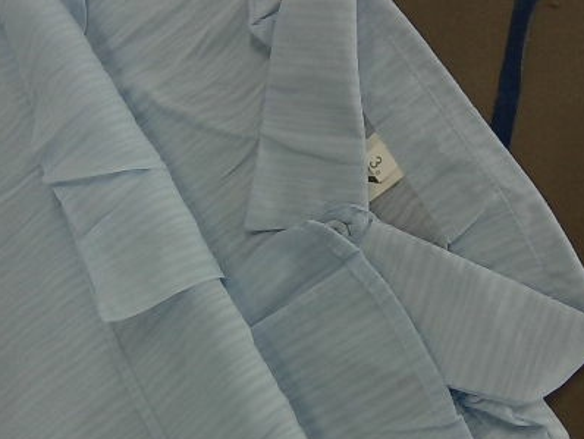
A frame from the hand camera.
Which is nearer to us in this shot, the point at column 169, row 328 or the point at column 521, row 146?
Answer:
point at column 521, row 146
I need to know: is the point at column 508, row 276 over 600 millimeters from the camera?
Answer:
no
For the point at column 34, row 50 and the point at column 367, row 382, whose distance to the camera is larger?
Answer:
point at column 34, row 50
